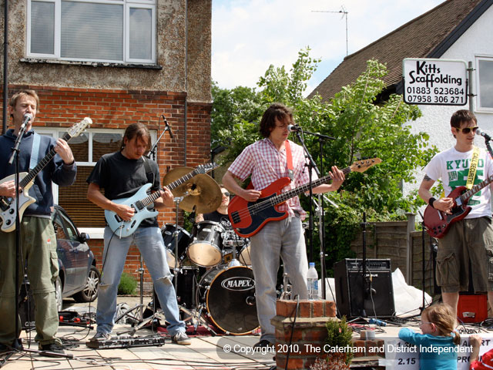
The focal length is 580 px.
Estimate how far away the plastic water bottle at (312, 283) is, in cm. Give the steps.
Edges: (311, 262), (313, 299)
Real size across the view ≈ 32.4 cm
Size in the image = √((313 - 311)² + (299 - 262)²) = 37 px
Depth = focal length · real size / size in the image = 580 · 32.4 / 37 = 507.9 cm
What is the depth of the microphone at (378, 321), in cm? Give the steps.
Edges: (368, 320), (386, 324)
Real size across the view ≈ 22.0 cm
Size in the image = √((386 - 368)² + (324 - 320)²) = 18 px
Depth = focal length · real size / size in the image = 580 · 22.0 / 18 = 708.9 cm
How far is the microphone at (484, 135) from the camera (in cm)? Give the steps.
Edges: (476, 130), (492, 140)
Real size across the view ≈ 18.2 cm
Size in the image = √((492 - 476)² + (140 - 130)²) = 19 px
Depth = focal length · real size / size in the image = 580 · 18.2 / 19 = 555.6 cm
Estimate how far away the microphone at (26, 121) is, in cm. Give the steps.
Edges: (29, 113), (23, 129)
Real size across the view ≈ 14.0 cm
Size in the image = √((29 - 23)² + (129 - 113)²) = 17 px
Depth = focal length · real size / size in the image = 580 · 14.0 / 17 = 477.6 cm
